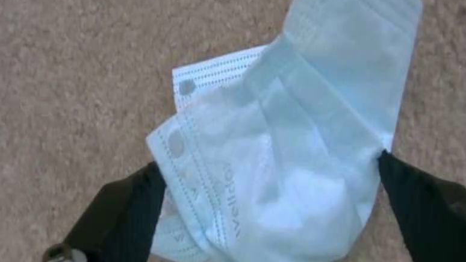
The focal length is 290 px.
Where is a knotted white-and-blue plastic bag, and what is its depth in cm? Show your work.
Location: (267, 159)
Endpoints: (180, 80), (391, 143)
Size in the image = sqrt((391 - 180)^2 + (143 - 80)^2) = 220 px
Actual size ≈ 9.6 cm
Distance = focal length * actual size / size in the image = 290 * 9.6 / 220 = 12.7 cm
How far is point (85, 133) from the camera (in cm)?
14.3
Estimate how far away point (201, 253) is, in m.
0.125
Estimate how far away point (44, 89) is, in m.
0.144
